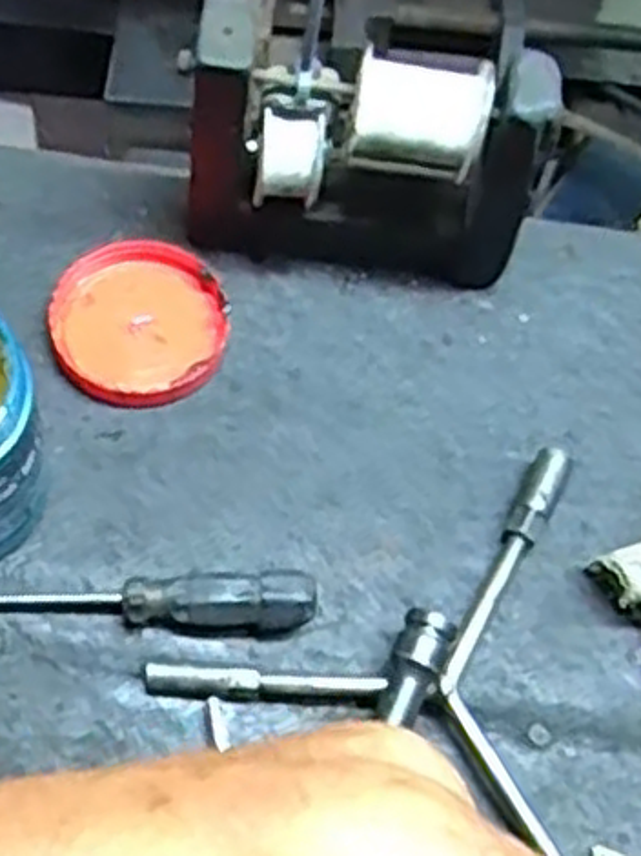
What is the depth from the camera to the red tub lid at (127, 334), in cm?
58.7
